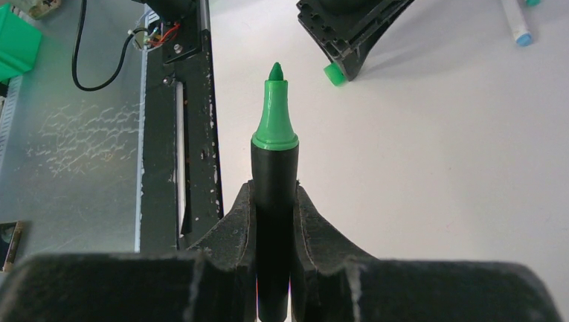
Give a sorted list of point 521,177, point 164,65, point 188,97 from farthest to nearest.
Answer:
1. point 164,65
2. point 188,97
3. point 521,177

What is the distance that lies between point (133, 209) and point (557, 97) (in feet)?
1.617

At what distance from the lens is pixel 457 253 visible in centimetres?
28.4

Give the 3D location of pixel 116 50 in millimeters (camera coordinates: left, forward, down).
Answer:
(307, 573, -202)

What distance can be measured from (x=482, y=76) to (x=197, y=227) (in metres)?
0.355

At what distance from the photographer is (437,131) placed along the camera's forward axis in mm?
323

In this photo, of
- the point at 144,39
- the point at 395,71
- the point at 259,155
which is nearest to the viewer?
the point at 259,155

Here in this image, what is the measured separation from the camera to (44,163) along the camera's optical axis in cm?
54.2

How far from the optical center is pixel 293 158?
10.5 centimetres

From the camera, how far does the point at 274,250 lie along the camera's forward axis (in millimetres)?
109

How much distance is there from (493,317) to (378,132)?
1.075ft

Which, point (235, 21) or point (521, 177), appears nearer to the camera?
point (521, 177)

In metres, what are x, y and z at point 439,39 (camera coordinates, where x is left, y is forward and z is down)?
(-0.172, 0.354, -0.135)

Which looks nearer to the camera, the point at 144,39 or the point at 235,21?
the point at 235,21

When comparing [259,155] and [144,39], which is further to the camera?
[144,39]

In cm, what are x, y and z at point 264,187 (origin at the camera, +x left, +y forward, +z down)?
(0.7, 10.7, 0.9)

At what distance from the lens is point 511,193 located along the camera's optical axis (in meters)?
0.283

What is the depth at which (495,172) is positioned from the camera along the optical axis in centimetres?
29.3

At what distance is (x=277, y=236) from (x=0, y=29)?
804 millimetres

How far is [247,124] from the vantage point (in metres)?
0.414

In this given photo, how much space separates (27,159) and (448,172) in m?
0.674

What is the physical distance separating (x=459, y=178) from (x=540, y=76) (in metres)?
0.126

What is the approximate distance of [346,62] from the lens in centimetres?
33.3
